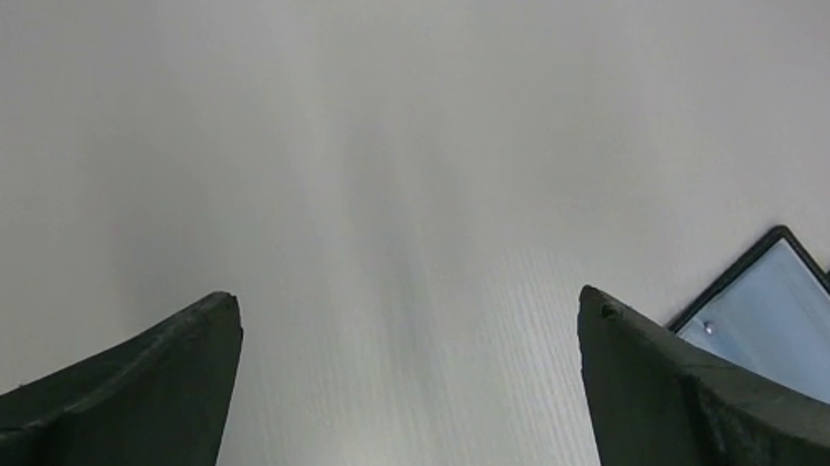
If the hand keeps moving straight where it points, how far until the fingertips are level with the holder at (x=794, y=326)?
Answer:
109 mm more.
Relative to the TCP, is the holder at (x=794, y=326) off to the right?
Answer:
Yes
